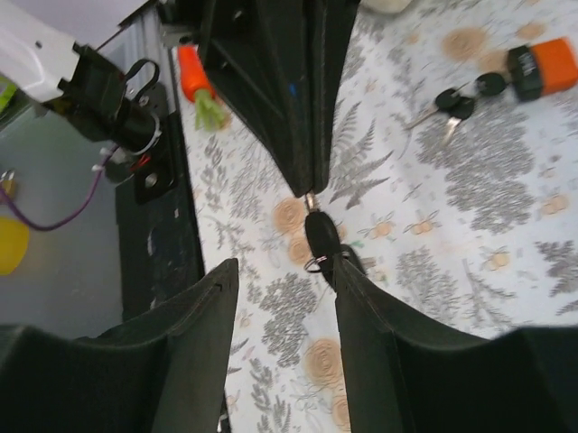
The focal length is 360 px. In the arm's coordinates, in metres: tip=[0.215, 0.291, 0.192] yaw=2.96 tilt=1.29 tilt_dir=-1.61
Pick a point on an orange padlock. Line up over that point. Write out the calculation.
Orange padlock: at (542, 69)
Spot straight below the gripper: (382, 313)
Offset right in the image ≈ 0.150 m
Offset up in the image ≈ 0.178 m
Image right, in the arm's axes = (cos(yaw), sin(yaw)) = (cos(2.96), sin(2.96)) = (-0.984, 0.181)
Image up, in the arm's axes = (-sin(yaw), cos(yaw)) = (-0.181, -0.984)
Move = offset right × image right + offset up × image up = 0.150 × (-0.984, 0.181) + 0.178 × (-0.181, -0.984) = (-0.180, -0.148) m
New position = tip + move = (0.215, 0.291) + (-0.180, -0.148) = (0.035, 0.143) m
Distance to move = √((-0.180)² + (-0.148)²) = 0.233 m
Lined up to begin with (within 0.02 m)? 0.233 ≥ 0.02, so no
